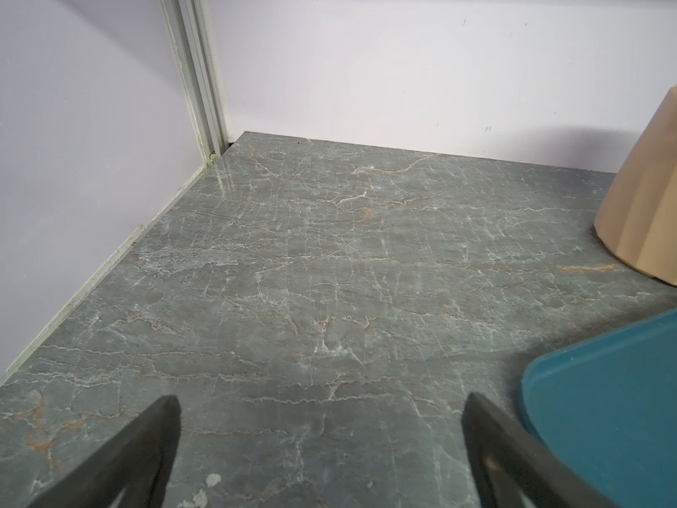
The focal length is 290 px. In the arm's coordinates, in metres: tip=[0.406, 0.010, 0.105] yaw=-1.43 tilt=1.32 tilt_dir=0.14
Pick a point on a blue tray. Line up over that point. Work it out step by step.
Blue tray: at (619, 399)
Where the gripper would land: (313, 481)
Offset right in the picture ≈ 0.190 m
Offset up in the picture ≈ 0.037 m
Picture right, in the arm's axes = (cos(yaw), sin(yaw)) = (cos(-1.43), sin(-1.43)) = (0.140, -0.990)
Picture up, in the arm's axes = (-sin(yaw), cos(yaw)) = (0.990, 0.140)
Move = offset right × picture right + offset up × picture up = 0.190 × (0.140, -0.990) + 0.037 × (0.990, 0.140) = (0.063, -0.183) m
New position = tip + move = (0.406, 0.010) + (0.063, -0.183) = (0.469, -0.173) m
Distance to move = √(0.063² + (-0.183)²) = 0.194 m
Lined up before the move (within 0.02 m)? 0.194 ≥ 0.02, so no
